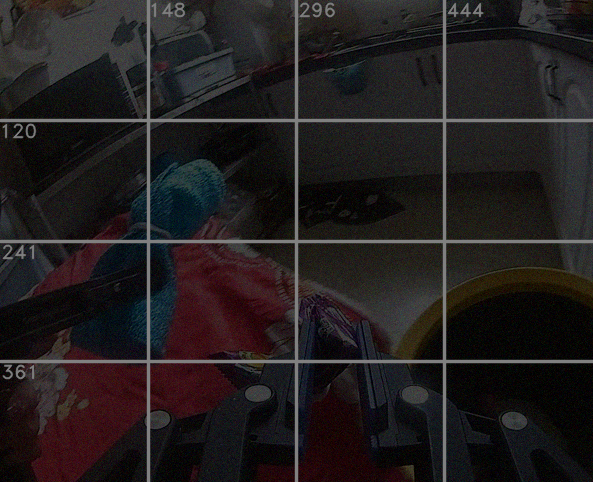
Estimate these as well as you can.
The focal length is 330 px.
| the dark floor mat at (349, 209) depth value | 157cm |
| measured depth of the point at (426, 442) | 6cm |
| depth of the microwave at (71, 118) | 78cm |
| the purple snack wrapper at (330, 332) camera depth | 12cm |
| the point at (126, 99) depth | 87cm |
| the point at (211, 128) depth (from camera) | 178cm |
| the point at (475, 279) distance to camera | 31cm |
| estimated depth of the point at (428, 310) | 31cm |
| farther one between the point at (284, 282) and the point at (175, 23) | The point at (175, 23) |
